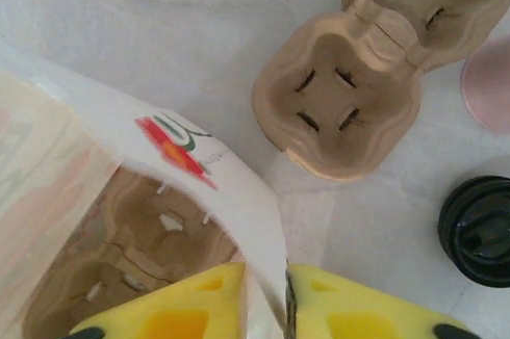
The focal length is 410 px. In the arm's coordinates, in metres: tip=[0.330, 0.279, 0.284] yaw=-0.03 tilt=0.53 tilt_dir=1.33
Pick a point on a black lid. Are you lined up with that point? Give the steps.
Black lid: pixel (500, 228)
Going straight down, the gripper lands at: (228, 188)
Gap right in the picture ~ 0.231 m
Gap up in the picture ~ -0.035 m
Picture right, in the arm's axes = (cos(yaw), sin(yaw)) = (cos(-0.03), sin(-0.03)) = (1.000, -0.030)
Picture up, in the arm's axes = (-sin(yaw), cos(yaw)) = (0.030, 1.000)
Move = gap right * picture right + gap up * picture up = 0.231 * (1.000, -0.030) + (-0.035) * (0.030, 1.000) = (0.230, -0.042) m
Target = tip + move = (0.330, 0.279) + (0.230, -0.042) = (0.560, 0.237) m
Length of the move = sqrt(0.230**2 + (-0.042)**2) = 0.234 m
Lined up (within 0.02 m)? 0.234 >= 0.02, so no
